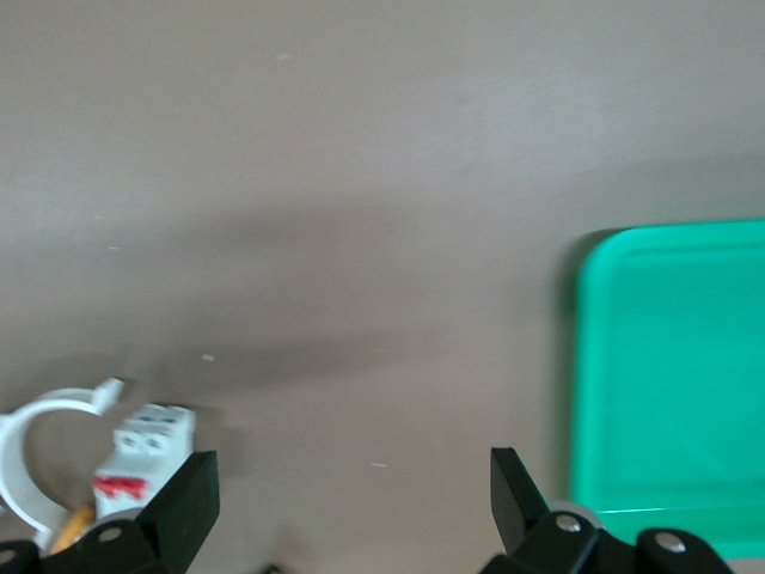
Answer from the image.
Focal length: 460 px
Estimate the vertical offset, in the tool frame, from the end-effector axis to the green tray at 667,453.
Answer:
9.5 centimetres down
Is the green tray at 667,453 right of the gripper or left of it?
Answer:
right
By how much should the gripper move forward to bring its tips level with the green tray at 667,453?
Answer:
19.1 centimetres
